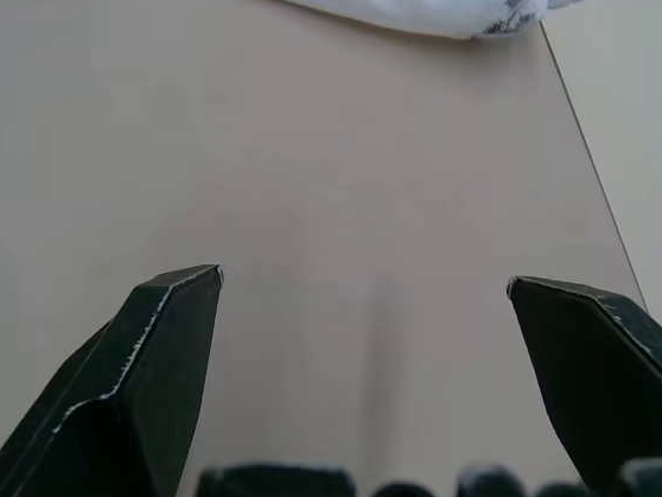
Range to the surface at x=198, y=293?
0.086m

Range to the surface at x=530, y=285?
0.093m

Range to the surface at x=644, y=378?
0.061m

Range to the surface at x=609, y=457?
0.068m

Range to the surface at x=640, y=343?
0.063m

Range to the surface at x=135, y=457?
0.060m

